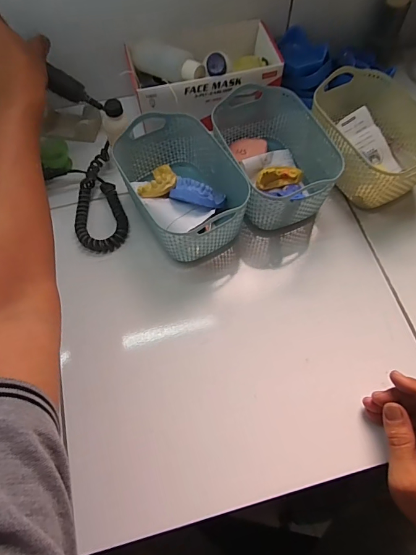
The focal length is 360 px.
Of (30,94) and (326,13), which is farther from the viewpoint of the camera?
(326,13)

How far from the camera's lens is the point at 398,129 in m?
0.494

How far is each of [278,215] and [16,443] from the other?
346 mm

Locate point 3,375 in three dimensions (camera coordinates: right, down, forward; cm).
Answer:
(-12.7, 6.1, 22.5)

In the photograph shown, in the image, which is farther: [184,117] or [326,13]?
[326,13]

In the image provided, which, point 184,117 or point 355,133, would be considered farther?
point 355,133

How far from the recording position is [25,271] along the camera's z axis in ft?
0.915

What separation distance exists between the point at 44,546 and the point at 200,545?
0.496 meters

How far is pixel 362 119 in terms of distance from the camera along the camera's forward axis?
0.511 m

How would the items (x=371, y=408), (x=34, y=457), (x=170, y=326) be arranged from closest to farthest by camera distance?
(x=34, y=457) < (x=371, y=408) < (x=170, y=326)

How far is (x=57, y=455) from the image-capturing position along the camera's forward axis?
8.58 inches

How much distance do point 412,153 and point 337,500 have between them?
1.895 ft

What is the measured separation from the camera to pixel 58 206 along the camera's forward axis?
0.482 meters

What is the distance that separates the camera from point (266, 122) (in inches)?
20.62

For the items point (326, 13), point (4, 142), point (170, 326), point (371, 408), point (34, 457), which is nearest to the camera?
point (34, 457)

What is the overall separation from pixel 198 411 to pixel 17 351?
273 mm

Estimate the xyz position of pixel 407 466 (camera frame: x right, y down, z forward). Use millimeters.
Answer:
(177, 168, 311)

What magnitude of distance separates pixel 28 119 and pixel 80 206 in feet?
0.474

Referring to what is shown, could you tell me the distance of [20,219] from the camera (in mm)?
296

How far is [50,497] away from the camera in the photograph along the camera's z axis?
0.654 ft

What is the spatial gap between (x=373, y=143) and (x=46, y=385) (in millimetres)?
504

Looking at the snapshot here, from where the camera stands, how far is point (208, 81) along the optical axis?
48.6 centimetres

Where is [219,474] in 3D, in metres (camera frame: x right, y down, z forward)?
(0.014, 0.233, 0.419)
